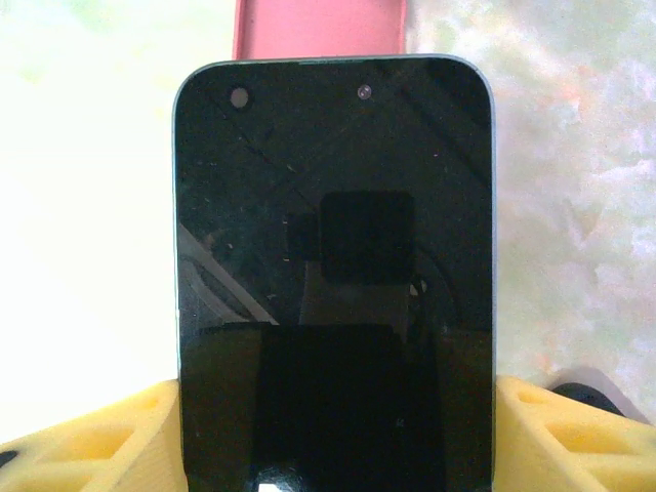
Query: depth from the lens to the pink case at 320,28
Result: 182 millimeters
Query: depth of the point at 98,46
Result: 182 millimeters
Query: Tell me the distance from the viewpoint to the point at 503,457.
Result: 81 millimeters
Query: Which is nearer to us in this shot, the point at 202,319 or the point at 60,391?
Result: The point at 202,319
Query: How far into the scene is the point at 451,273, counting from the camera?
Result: 85 millimeters
